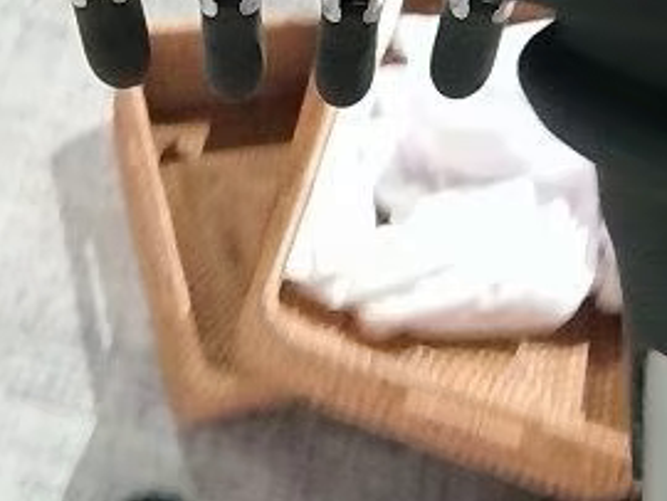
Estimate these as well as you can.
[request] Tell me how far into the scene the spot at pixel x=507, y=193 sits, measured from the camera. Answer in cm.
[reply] around 49cm
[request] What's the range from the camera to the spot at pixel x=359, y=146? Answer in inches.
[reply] around 21in
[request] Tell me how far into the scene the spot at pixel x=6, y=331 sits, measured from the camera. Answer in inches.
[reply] around 22in
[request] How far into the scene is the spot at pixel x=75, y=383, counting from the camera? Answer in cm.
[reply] around 57cm
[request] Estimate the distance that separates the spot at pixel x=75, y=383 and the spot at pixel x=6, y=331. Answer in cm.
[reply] around 7cm
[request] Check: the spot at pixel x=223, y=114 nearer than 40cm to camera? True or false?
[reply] false
